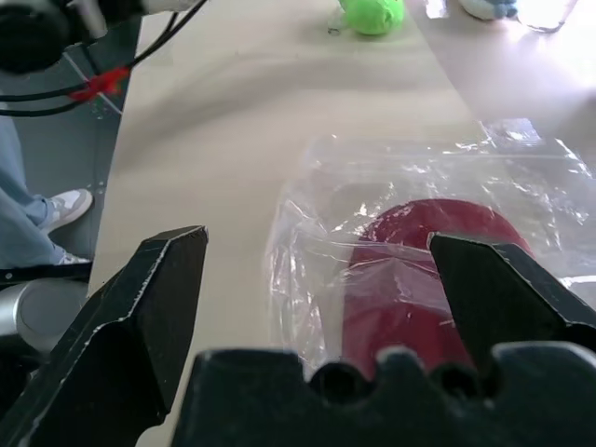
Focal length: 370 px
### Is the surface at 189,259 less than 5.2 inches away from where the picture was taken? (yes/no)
Yes.

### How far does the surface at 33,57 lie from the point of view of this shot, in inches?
I'd estimate 11.1 inches.

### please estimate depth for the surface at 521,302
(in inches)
The surface at 521,302 sits about 2.6 inches away.

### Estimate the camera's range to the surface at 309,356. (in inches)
8.8 inches from the camera.

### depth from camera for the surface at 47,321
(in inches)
That's 15.4 inches.

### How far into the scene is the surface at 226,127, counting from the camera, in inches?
About 14.0 inches.

